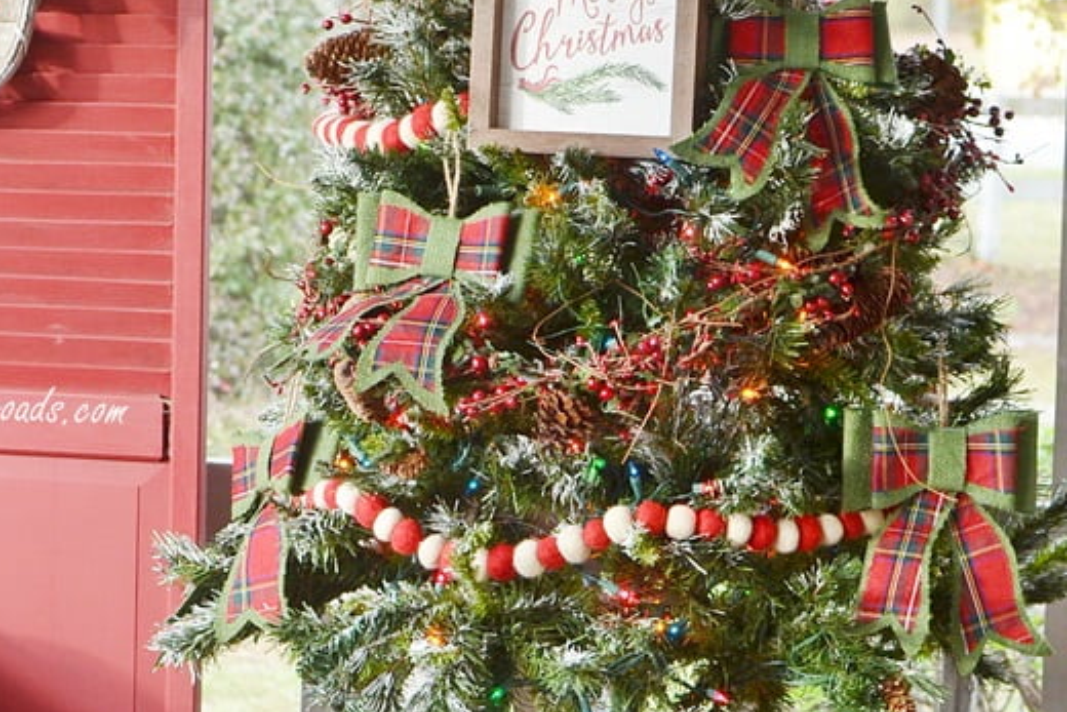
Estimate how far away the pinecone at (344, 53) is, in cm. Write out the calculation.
Edges: (311, 80), (369, 29)
Actual size ≈ 7.3 cm
Size in pixels = √((369 − 311)² + (80 − 29)²) = 77 px
Focal length ≈ 2360 px
Depth = focal length × actual size / size in pixels = 2360 × 7.3 / 77 = 223.7 cm
